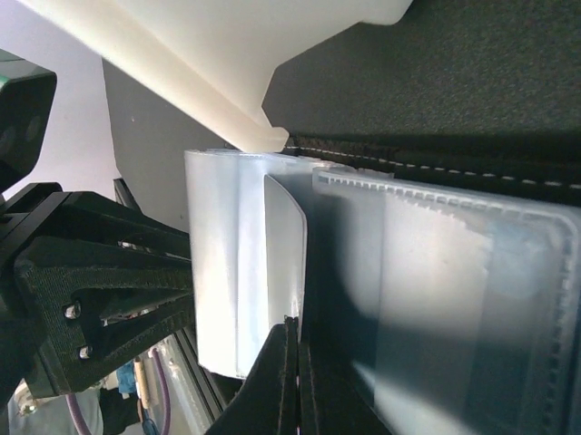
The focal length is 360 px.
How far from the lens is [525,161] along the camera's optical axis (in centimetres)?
5.6

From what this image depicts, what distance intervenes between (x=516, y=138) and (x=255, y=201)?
7.3cm

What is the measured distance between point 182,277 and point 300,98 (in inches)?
3.50

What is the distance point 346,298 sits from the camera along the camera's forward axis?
90mm

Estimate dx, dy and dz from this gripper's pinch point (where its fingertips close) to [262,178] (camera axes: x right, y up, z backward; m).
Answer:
(-0.010, 0.045, -0.013)

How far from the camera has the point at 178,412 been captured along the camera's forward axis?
15.58 inches

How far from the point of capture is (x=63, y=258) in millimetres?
127

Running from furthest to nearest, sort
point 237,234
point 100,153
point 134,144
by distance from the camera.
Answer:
point 100,153 → point 134,144 → point 237,234

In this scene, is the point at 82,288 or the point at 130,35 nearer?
the point at 130,35

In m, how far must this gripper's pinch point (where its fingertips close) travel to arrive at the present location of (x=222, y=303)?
0.042

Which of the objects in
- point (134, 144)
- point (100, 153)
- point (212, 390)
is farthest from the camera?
point (100, 153)

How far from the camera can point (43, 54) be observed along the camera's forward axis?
0.569 metres

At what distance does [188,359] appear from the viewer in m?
0.315

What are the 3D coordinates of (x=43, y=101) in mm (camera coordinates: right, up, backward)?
(-94, 45, -135)

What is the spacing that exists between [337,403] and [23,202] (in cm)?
16.9

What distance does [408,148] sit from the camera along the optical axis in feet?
0.247

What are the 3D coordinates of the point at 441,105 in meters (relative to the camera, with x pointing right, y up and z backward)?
(0.029, 0.021, -0.067)

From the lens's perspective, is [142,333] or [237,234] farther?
[142,333]

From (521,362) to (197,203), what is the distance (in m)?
0.097

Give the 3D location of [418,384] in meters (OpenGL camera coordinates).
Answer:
(0.028, -0.035, -0.075)

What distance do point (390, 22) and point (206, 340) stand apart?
4.72 inches

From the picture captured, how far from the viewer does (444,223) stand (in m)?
0.065

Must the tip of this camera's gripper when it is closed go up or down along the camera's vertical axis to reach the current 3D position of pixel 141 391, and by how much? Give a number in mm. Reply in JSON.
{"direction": "down", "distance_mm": 339}

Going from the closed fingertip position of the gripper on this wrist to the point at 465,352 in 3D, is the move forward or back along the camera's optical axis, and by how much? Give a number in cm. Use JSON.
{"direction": "back", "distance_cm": 3.0}

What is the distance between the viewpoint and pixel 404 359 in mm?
77

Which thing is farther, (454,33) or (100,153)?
(100,153)

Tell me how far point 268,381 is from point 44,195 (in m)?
0.167
